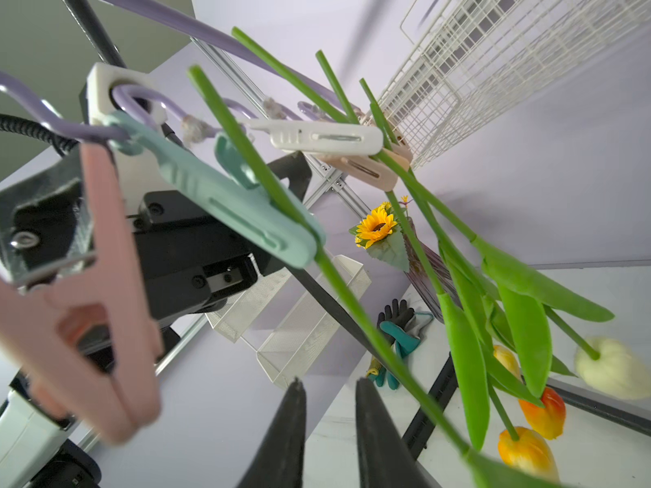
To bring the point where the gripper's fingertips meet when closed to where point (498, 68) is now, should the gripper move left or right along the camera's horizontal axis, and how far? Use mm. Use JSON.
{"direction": "right", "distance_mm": 215}

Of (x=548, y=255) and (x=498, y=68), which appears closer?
(x=498, y=68)

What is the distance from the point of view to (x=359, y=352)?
80.3 centimetres

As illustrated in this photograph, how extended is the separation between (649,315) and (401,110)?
41.8 cm

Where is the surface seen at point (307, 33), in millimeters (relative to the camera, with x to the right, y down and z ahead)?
(-34, -368, 504)

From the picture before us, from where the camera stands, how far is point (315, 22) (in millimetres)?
475

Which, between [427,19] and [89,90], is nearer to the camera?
[89,90]

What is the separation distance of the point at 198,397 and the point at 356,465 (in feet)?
1.370

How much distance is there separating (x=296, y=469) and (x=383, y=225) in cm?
45.5

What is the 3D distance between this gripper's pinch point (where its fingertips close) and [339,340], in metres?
0.733

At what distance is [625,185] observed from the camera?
0.337 meters

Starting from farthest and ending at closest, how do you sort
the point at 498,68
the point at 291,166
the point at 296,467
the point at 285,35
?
the point at 285,35, the point at 498,68, the point at 291,166, the point at 296,467

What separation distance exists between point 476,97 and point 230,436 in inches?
33.55

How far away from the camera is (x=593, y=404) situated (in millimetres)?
303

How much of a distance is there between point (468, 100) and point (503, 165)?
0.429ft

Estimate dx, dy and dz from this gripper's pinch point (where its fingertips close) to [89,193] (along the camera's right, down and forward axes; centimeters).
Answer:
(-6.8, -6.2, -1.9)

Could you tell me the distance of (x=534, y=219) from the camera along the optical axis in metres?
0.462

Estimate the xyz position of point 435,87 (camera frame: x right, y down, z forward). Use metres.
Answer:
(0.163, -0.215, 0.397)

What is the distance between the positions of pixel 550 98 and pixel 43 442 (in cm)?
62.9

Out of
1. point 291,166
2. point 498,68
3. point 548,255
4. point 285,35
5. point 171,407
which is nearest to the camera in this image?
point 291,166

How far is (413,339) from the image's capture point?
1.985ft

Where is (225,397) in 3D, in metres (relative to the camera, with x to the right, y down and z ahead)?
(-0.256, 0.366, 0.713)

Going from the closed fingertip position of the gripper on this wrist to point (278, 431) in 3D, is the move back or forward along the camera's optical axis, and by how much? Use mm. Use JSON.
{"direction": "back", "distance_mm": 24}

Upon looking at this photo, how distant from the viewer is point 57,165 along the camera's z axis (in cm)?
8.8

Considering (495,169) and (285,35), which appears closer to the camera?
(495,169)

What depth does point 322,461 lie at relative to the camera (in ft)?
1.966

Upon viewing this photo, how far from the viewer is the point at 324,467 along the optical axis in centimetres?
58.6
